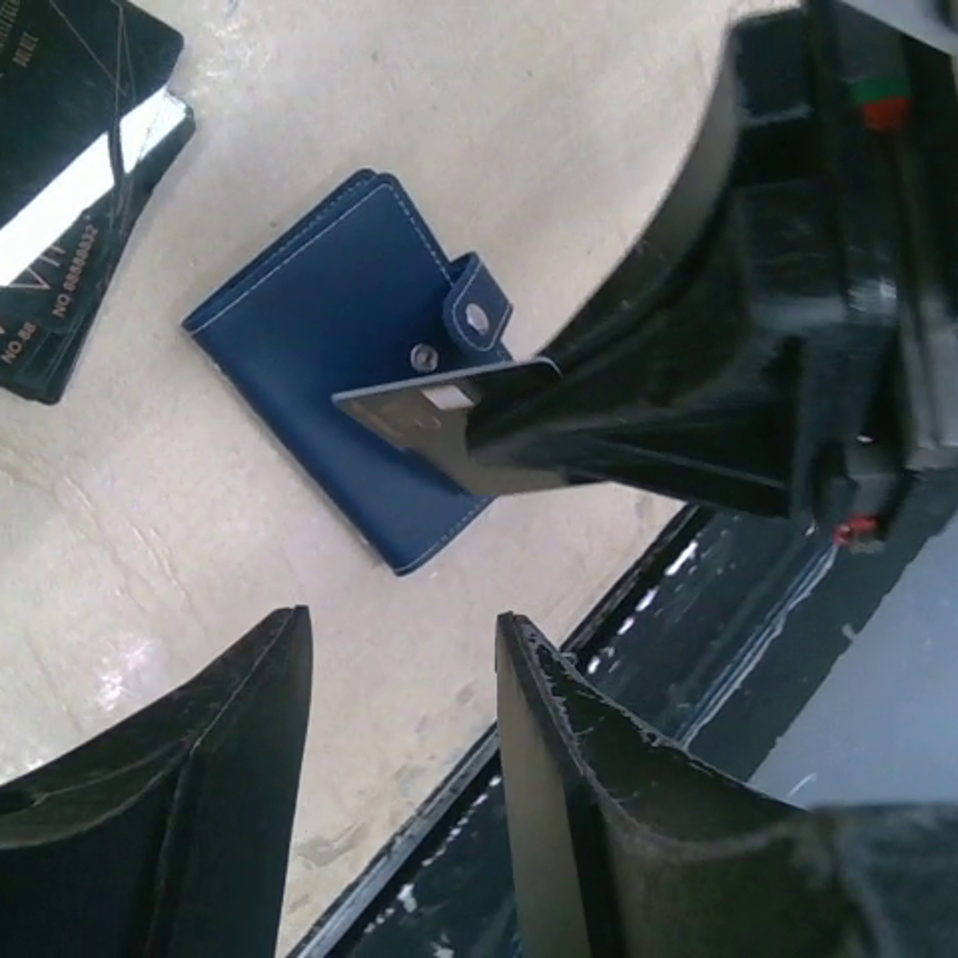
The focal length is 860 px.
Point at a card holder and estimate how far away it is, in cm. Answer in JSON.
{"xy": [356, 360], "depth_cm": 25.8}
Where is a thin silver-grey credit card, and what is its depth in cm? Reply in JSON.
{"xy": [446, 396], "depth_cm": 20.7}
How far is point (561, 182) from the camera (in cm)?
30.0
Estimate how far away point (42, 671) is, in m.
0.244
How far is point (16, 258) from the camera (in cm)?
21.4
